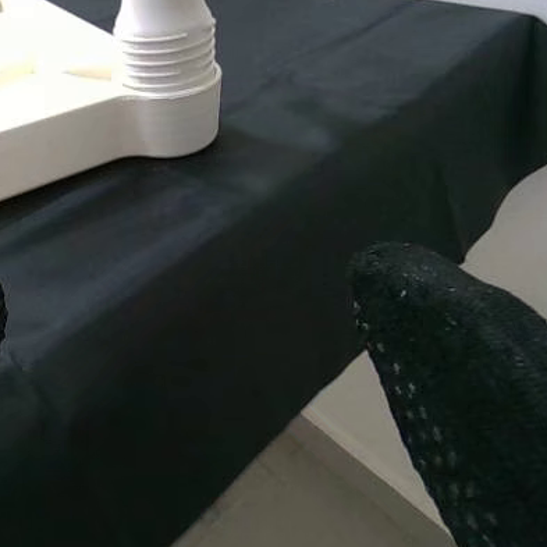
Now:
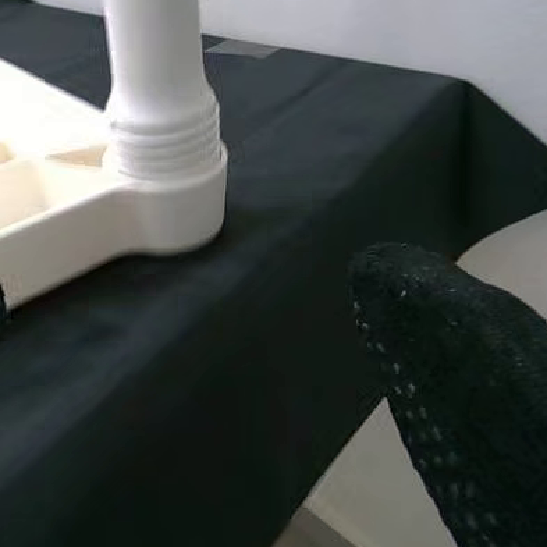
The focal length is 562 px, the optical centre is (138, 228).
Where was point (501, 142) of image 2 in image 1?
out of view
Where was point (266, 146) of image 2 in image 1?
[344, 73]
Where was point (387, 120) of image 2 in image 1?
[456, 52]
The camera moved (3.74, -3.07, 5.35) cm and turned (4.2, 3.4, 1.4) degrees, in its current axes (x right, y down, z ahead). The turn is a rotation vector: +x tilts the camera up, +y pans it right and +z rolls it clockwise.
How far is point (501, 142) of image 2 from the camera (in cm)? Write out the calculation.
Same point in image 1: out of view, so can't triangulate
Estimated depth ≈ 38.1 cm
